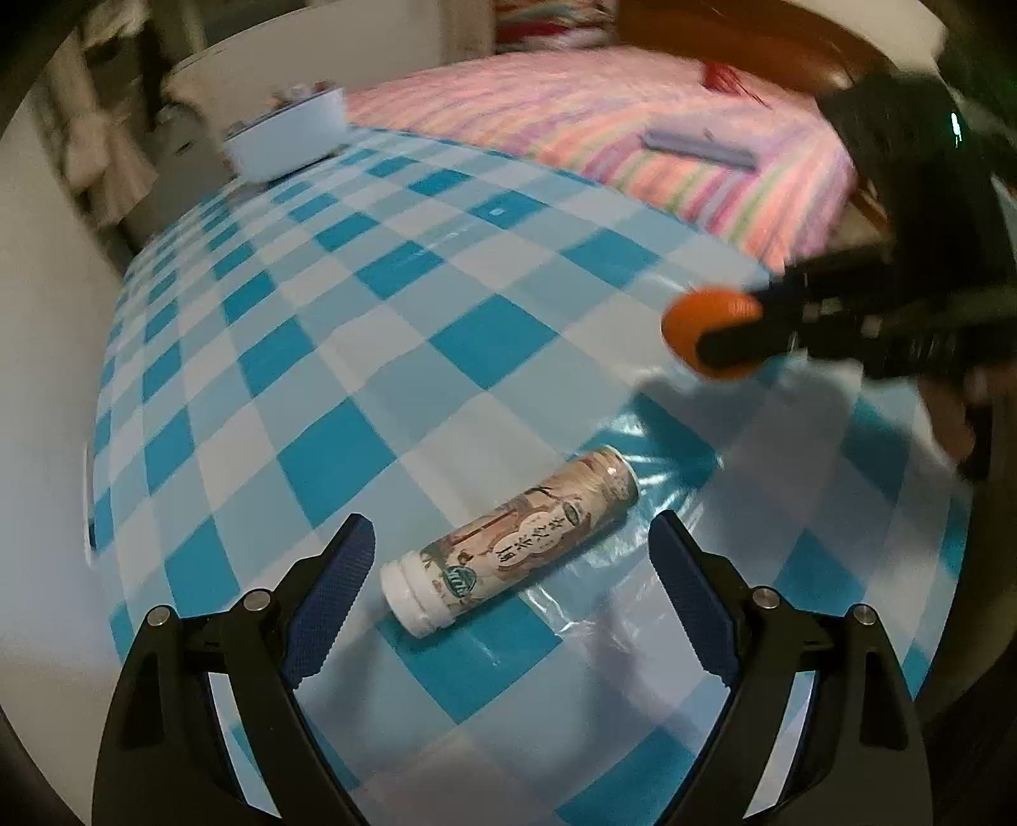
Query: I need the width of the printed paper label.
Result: 2.7 cm
